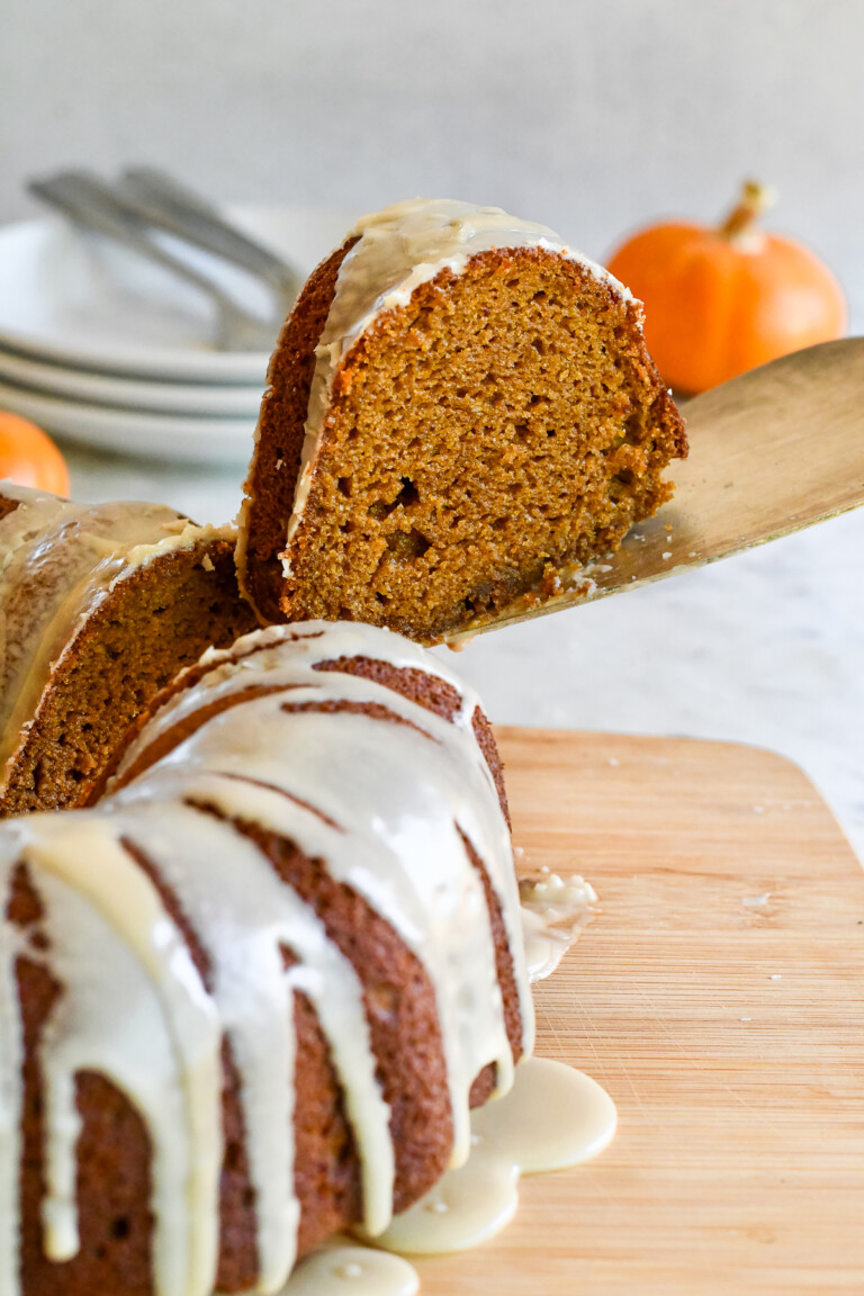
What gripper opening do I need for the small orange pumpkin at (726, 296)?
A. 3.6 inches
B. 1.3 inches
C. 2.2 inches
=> A.
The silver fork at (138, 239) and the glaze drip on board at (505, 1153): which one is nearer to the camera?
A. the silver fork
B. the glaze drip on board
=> B.
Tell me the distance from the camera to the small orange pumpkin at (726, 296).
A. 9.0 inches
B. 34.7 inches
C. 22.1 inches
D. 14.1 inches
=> B.
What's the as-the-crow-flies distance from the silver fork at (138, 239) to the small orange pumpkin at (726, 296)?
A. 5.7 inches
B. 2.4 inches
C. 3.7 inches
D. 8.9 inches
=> D.
